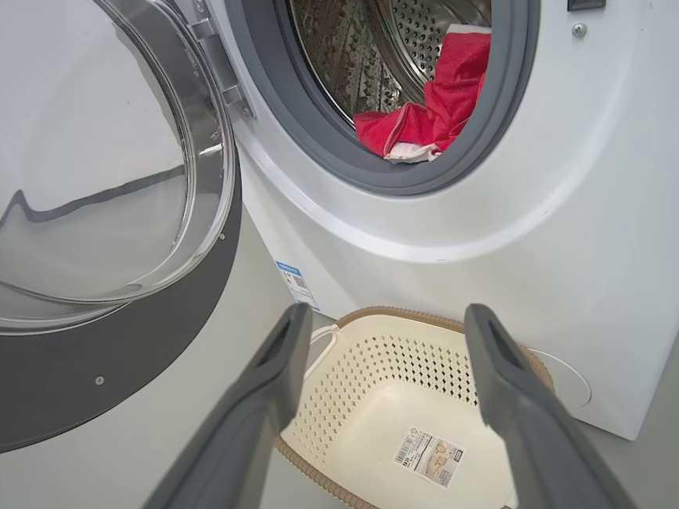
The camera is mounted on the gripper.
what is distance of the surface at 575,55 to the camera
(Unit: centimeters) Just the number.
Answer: 24.6
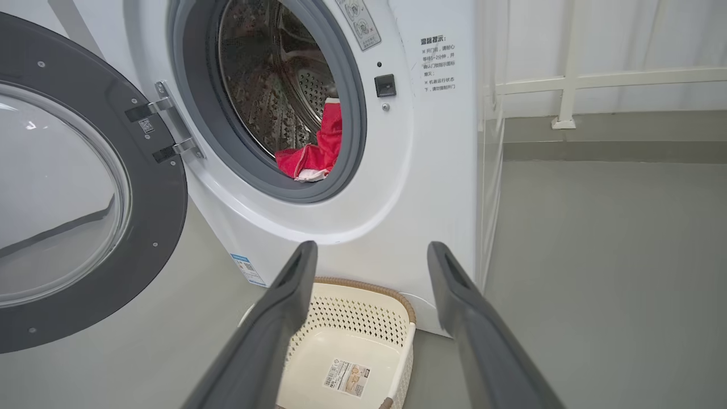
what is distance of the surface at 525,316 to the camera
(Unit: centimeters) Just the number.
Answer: 53.5
